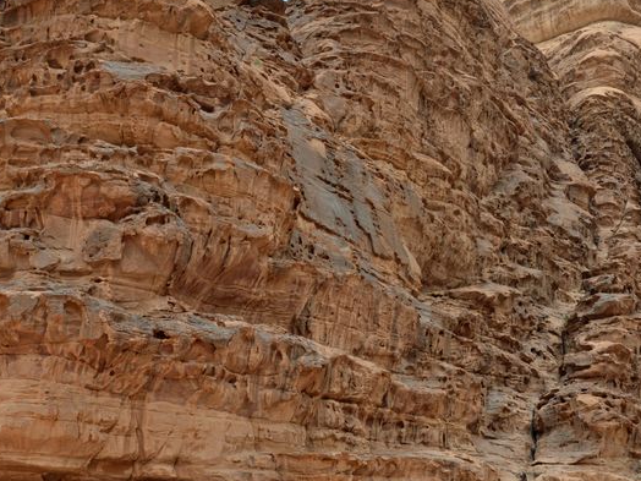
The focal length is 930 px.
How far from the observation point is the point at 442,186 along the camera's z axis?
4306 centimetres

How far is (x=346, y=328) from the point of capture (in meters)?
29.6

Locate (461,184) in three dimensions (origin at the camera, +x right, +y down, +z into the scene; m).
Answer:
(6.95, -2.77, 45.49)

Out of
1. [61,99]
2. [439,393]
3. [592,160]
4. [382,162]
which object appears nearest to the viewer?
[61,99]

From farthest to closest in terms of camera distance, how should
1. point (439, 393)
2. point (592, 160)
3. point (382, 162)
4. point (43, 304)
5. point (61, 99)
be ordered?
point (592, 160) → point (382, 162) → point (439, 393) → point (61, 99) → point (43, 304)

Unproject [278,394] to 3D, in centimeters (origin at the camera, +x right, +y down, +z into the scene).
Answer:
(-110, 409, 2502)

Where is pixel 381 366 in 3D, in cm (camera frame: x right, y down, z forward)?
(200, 414, 3068)

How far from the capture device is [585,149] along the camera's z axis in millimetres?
58926

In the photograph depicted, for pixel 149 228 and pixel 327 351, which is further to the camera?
pixel 327 351

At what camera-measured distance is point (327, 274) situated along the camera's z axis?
28937 mm

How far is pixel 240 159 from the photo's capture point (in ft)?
87.7

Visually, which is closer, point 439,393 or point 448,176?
point 439,393

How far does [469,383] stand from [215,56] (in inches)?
626

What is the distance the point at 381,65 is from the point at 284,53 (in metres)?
6.85

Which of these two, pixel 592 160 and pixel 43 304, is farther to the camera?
pixel 592 160

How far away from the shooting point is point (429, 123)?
149ft

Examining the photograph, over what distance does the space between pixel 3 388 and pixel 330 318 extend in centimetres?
1099

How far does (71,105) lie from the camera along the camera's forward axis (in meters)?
25.4

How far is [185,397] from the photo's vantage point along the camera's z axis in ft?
74.6

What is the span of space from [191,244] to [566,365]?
78.5 feet

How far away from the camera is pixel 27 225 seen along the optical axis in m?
23.3

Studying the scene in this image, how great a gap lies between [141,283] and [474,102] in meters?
29.9

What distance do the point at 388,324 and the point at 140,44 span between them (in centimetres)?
1206
